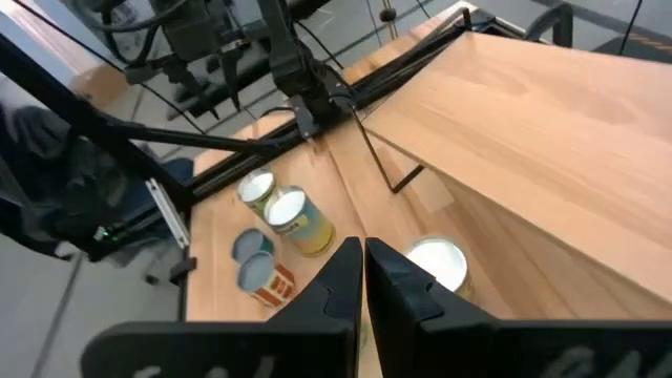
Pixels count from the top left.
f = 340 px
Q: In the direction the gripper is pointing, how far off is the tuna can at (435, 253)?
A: approximately 20.3 cm
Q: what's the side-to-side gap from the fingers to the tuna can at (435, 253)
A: right 9.3 cm
